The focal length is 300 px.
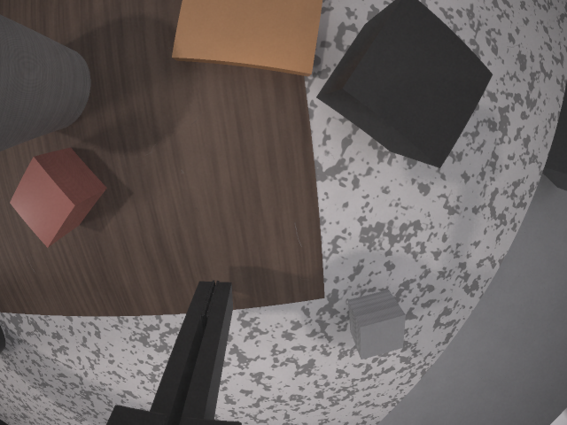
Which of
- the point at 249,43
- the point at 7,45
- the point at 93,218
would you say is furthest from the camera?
the point at 93,218

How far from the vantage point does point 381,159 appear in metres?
0.154

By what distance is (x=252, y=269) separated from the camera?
169mm

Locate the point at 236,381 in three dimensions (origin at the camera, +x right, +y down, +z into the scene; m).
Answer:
(-0.034, 0.128, 0.199)

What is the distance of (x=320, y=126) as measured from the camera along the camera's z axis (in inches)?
5.77

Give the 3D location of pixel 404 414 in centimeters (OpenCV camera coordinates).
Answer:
(65.4, 105.8, 123.1)

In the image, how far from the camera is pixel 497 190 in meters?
0.166

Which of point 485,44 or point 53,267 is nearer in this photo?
point 485,44

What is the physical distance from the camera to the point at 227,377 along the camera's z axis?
19.7 cm

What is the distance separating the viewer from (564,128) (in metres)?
0.699

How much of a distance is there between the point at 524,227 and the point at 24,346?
1.425 m

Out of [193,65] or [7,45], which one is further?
[193,65]

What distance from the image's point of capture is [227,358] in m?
0.191

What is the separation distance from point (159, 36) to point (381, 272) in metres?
0.185

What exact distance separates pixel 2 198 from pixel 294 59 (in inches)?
8.27

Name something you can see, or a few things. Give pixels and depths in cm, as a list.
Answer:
- tile (250, 34): 12.1 cm
- cube (56, 194): 11.2 cm
- block (376, 323): 15.5 cm

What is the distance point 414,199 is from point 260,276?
0.331 ft

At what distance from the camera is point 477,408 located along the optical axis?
4.408ft
